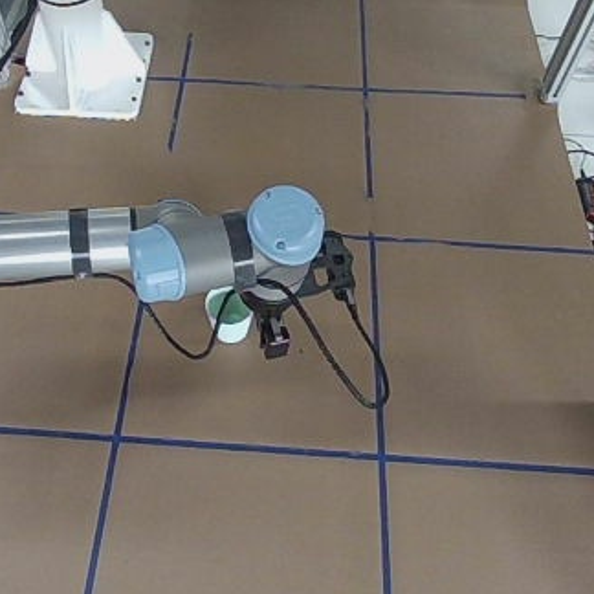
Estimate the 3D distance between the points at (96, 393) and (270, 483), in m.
0.305
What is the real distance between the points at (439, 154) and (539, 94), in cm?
28.5
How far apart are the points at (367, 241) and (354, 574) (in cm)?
56.2
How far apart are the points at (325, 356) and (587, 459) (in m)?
0.413
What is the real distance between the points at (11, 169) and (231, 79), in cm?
50.3
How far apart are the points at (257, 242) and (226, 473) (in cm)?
47.8
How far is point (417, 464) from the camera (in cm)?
100.3
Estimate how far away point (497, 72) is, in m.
1.503
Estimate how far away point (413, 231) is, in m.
1.246
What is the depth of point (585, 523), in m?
0.954
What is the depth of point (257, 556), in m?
0.929
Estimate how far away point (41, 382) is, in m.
1.074
